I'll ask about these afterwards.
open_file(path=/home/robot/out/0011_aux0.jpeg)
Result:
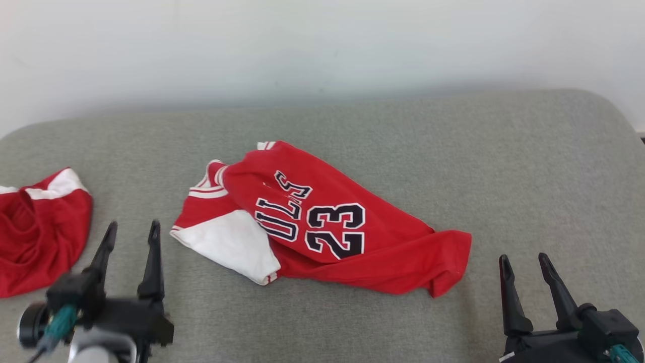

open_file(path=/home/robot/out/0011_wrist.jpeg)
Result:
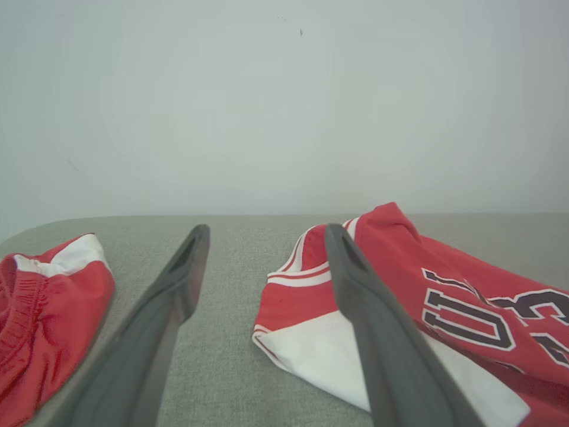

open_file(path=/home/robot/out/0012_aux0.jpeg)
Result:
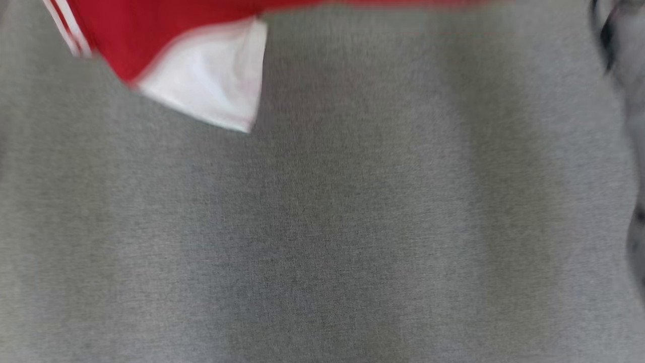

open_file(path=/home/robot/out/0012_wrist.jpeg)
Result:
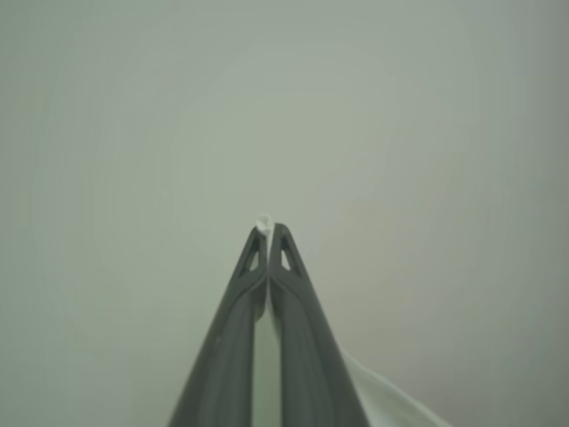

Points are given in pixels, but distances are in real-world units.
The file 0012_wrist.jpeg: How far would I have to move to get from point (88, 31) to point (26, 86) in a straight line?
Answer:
0.083 meters
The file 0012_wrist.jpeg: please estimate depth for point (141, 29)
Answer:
0.295 meters
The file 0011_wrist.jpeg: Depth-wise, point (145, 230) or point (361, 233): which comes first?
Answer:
point (361, 233)
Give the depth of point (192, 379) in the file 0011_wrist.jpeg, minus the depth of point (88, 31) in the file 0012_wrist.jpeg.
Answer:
-0.090 meters
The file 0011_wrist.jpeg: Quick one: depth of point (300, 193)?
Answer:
0.571 meters
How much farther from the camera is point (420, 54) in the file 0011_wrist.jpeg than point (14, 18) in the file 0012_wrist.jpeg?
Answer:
0.238 meters
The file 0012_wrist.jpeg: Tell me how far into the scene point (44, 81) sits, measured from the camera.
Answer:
0.268 meters
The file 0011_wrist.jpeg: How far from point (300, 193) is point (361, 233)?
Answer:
0.358 meters
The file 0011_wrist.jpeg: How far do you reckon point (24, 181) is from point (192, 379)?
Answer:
0.545 meters
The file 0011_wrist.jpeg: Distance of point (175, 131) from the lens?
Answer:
0.492 meters
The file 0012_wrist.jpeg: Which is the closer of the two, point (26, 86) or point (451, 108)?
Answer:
point (26, 86)
